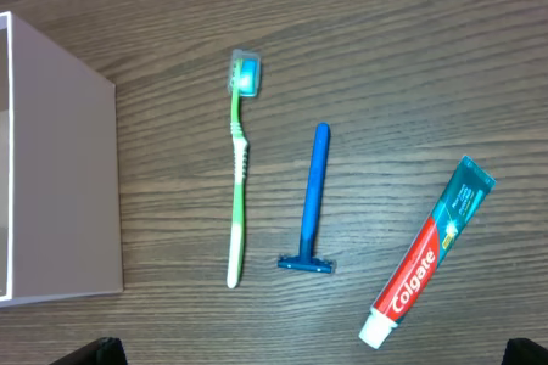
How far does the slanted toothpaste tube at <471, 183> sit from the blue razor at <301, 262>? Reply in plain English.
=> Straight line: 5 inches.
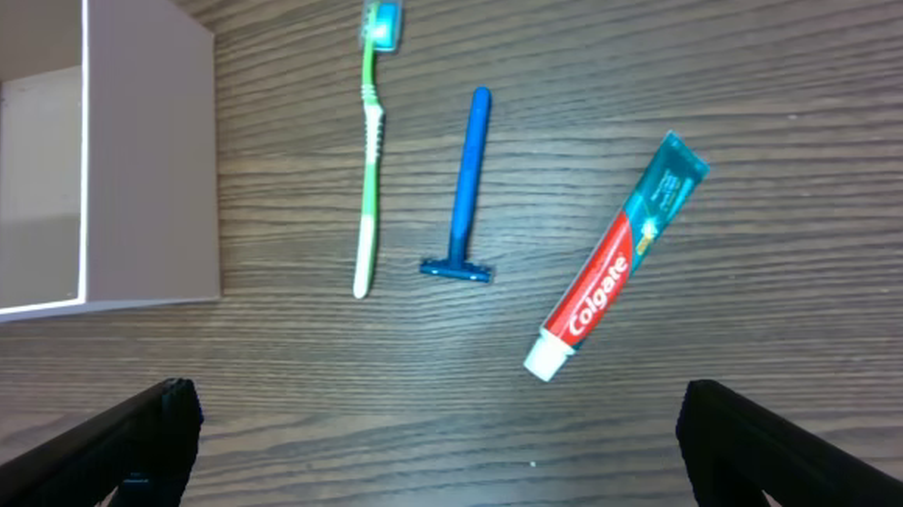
How far does the green toothbrush at <382, 14> sit from the blue razor at <455, 266>? Reply in plain English.
=> Straight line: 6 inches.
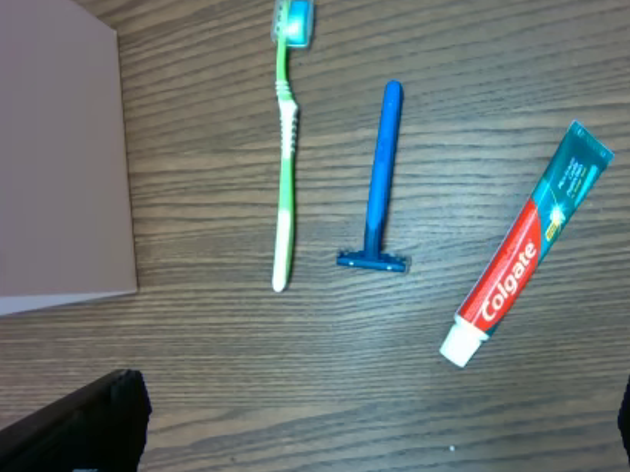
How far does the blue razor at <369, 259> sit from the slanted toothpaste tube at <581, 159>? Reply in plain English.
=> Straight line: 5 inches.
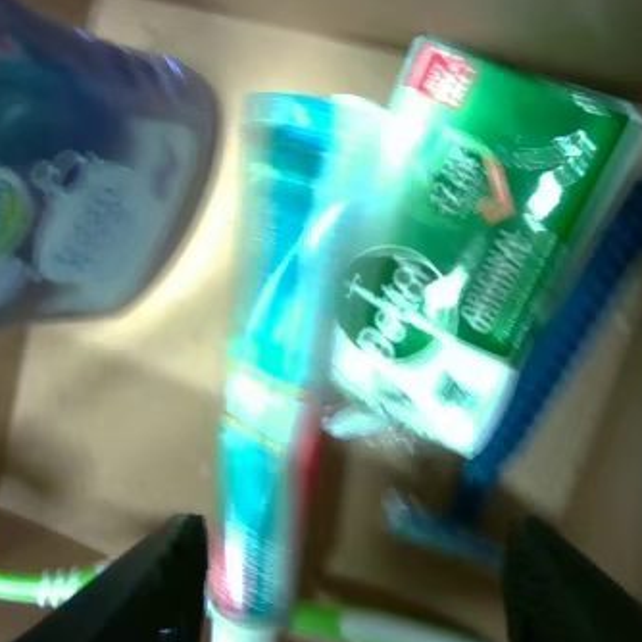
How far does the green packet at <510, 147> sit from the slanted toothpaste tube at <308, 131>? Reply in plain English.
=> Straight line: 2 inches.
